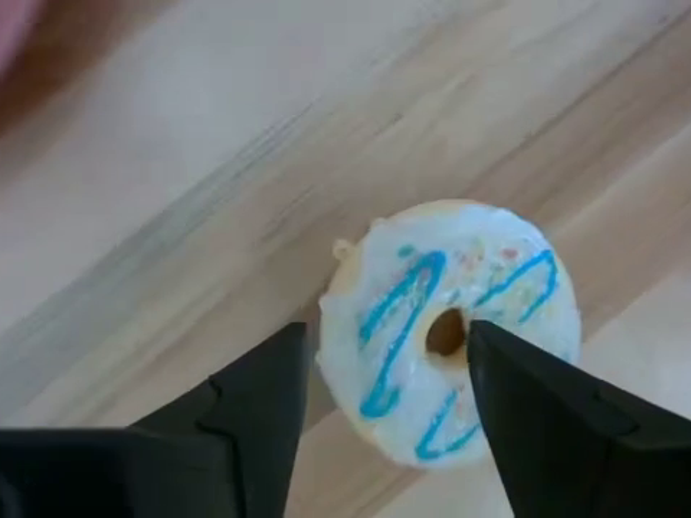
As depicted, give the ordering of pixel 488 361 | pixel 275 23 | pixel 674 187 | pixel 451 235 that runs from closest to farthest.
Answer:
pixel 488 361 < pixel 451 235 < pixel 275 23 < pixel 674 187

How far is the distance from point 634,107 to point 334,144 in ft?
0.365

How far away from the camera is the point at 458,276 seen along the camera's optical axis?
116 millimetres

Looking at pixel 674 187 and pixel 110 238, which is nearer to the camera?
pixel 110 238

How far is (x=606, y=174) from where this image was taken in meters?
0.170

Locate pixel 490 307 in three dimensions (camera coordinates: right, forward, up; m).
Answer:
(0.037, 0.119, -0.012)

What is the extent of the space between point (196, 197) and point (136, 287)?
0.034 metres

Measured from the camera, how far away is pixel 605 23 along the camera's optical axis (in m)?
0.161

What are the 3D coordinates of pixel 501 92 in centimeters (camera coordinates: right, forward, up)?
(5.3, 15.9, 5.7)

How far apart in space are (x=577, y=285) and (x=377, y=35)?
0.116 m

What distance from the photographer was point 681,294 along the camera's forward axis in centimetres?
18.5

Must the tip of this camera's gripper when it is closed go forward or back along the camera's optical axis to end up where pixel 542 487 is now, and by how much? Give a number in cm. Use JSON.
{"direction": "back", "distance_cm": 3.6}

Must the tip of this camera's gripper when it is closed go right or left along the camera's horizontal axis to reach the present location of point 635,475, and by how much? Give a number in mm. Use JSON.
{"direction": "right", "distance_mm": 22}

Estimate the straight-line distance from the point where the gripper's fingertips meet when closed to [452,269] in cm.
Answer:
2.4

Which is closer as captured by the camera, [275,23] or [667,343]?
[275,23]

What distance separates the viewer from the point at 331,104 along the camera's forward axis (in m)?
0.150

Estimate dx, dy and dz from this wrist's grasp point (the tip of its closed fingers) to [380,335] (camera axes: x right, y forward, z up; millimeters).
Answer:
(-2, 6, 1)

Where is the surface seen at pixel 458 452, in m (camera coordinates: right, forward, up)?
(0.030, 0.123, -0.052)

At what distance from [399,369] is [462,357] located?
20mm

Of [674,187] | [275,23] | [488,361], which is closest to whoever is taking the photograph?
[488,361]

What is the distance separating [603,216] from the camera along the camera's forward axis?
17.3cm

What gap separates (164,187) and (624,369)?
18.6 cm

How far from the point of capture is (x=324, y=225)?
0.510ft

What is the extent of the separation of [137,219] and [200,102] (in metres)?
0.041

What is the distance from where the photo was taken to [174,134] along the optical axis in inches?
5.62

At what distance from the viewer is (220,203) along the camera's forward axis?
5.84 inches

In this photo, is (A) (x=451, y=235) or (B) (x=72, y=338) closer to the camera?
(A) (x=451, y=235)
